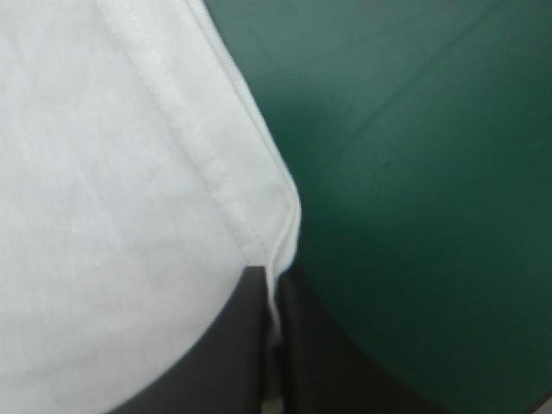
What distance separates the spot at (x=307, y=16) from the camera?
1: 18.2 centimetres
2: 10.6 centimetres
3: 31.2 centimetres
=> 2
Give me the depth of the spot at (x=304, y=151).
1: 6.2 centimetres
2: 11.2 centimetres
=> 2
Could you work out the distance between the spot at (x=418, y=389) and the spot at (x=304, y=151)?
1: 11.3 centimetres
2: 7.7 centimetres
=> 2
Under 4.3 centimetres from the camera, the spot at (x=319, y=398)?
1: No
2: Yes
=> 1
distance camera the spot at (x=418, y=389)
1: 7.6 centimetres
2: 12.4 centimetres
=> 2
depth from camera for the spot at (x=418, y=394)
1: 4.2 centimetres
2: 6.3 centimetres
=> 2
